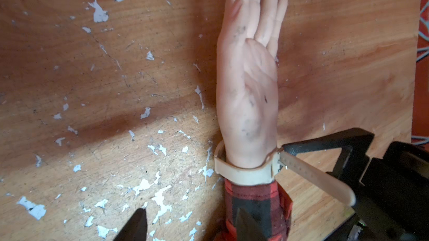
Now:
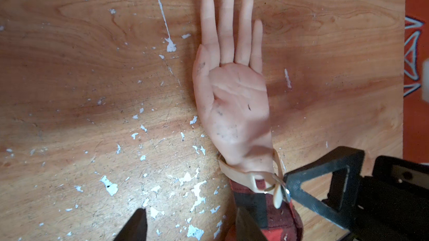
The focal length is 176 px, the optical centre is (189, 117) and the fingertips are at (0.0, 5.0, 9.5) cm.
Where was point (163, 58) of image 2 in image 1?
[89, 32]
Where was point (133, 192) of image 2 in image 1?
[69, 211]
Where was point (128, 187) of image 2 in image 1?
[61, 206]
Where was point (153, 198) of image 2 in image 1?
[99, 215]
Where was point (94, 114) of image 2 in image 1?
out of view
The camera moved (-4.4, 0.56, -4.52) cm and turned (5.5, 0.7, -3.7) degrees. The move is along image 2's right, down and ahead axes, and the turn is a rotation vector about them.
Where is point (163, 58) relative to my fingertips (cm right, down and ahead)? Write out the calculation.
Match in image 1: (89, 32)
Lens distortion: small
With the camera's turn undone = (89, 32) rotated by (-5.5, -0.7, 3.7) degrees = (95, 45)
Parallax in x = 95 - 163 = -68 px
Pixels from centre = 95 - 189 = -94 px
Depth = (focal length * move right - pixels from centre * move ahead) / parallax = (176 * (-4.4) - (-94) * (-4.52)) / (-68) = (-774.4 - 424.88) / (-68) = -1199.28 / (-68) = 17.6 cm
Right of the camera ≈ -2.7 cm
Down from the camera ≈ -5.5 cm
From the fingertips = (right, down, depth) - fingertips = (-2.7, -5.5, 17.6) - (0.0, 5.0, 9.5) = (-2.7, -10.5, 8.1) cm
Between the fingers? no
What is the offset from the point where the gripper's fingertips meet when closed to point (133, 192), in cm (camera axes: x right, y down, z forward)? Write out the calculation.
Match in image 1: (69, 211)
Lens distortion: small
With the camera's turn undone = (69, 211) rotated by (-5.5, -0.7, 3.7) degrees = (52, 226)
Parallax in x = 52 - 133 = -81 px
Pixels from centre = 52 - 189 = -137 px
Depth = (focal length * move right - pixels from centre * move ahead) / parallax = (176 * (-4.4) - (-137) * (-4.52)) / (-81) = (-774.4 - 619.24) / (-81) = -1393.64 / (-81) = 17.2 cm
Right of the camera ≈ -5.5 cm
Down from the camera ≈ 6.9 cm
From the fingertips = (right, down, depth) - fingertips = (-5.5, 6.9, 17.2) - (0.0, 5.0, 9.5) = (-5.5, 1.9, 7.7) cm
Between the fingers? no
